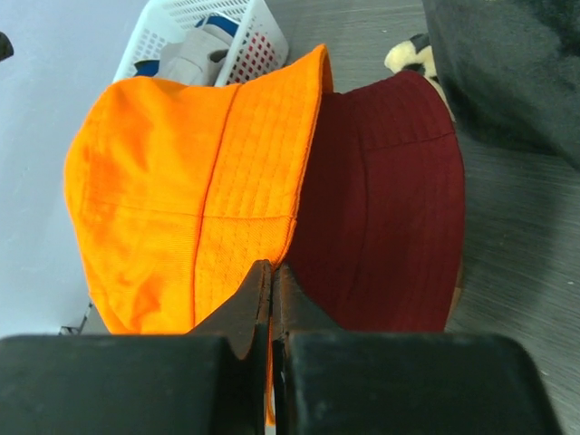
distance camera to the maroon hat at pixel 389,209: 18cm
camera range to the surface at 491,50: 21cm
straight-line distance the surface at 252,96 to the maroon hat at pixel 389,209: 8cm
3D distance between the surface at 420,243 and the surface at 285,323: 12cm
the surface at 285,323 z-depth: 8cm
depth reading for the surface at 215,190: 17cm
the surface at 420,243 depth estimate: 18cm
